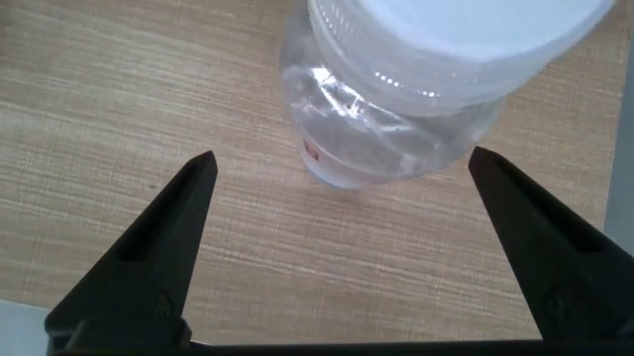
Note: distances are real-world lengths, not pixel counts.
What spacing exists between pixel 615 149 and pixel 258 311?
0.296 m

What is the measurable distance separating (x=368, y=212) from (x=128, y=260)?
176 millimetres

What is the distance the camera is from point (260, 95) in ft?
0.781

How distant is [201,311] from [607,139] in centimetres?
32.2

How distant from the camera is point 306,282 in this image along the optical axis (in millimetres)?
226

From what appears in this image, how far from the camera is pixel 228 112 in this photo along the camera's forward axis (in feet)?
0.777

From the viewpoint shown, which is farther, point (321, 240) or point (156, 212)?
point (321, 240)

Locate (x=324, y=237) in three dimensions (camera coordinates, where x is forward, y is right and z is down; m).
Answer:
(0.228, 0.006, 0.043)

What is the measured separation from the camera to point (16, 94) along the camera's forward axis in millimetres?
238

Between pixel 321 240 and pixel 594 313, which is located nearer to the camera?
pixel 594 313

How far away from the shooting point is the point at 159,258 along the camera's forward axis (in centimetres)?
7.4

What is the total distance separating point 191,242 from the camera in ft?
0.310

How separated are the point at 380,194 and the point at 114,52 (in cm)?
22.5

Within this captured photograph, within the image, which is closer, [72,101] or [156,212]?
[156,212]

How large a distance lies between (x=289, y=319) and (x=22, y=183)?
21.7cm

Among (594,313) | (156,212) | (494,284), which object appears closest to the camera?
(594,313)

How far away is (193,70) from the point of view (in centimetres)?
24.0

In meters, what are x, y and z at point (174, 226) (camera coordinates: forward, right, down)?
(0.083, -0.036, 0.013)

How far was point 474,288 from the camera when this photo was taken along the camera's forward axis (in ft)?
0.740

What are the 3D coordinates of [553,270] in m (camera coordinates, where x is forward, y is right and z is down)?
(0.076, 0.057, 0.022)

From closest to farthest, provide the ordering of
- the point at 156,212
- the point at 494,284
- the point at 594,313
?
1. the point at 594,313
2. the point at 156,212
3. the point at 494,284

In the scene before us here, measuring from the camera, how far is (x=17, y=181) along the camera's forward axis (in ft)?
0.760
